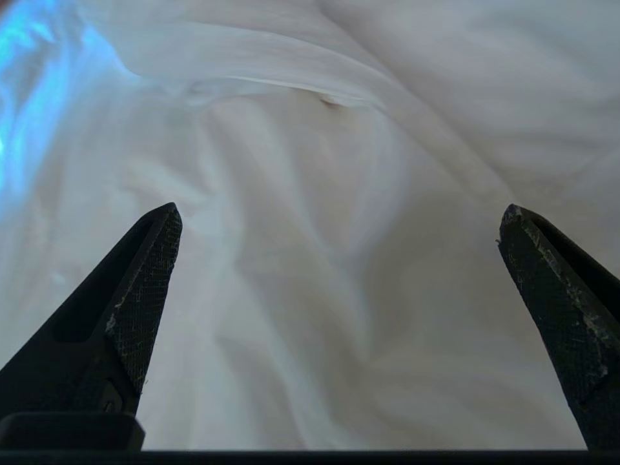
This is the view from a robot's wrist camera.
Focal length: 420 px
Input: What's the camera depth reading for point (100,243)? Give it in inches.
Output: 15.4 in
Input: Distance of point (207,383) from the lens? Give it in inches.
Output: 12.6 in
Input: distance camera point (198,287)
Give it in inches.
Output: 14.0 in
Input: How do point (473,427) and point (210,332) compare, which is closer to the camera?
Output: point (473,427)
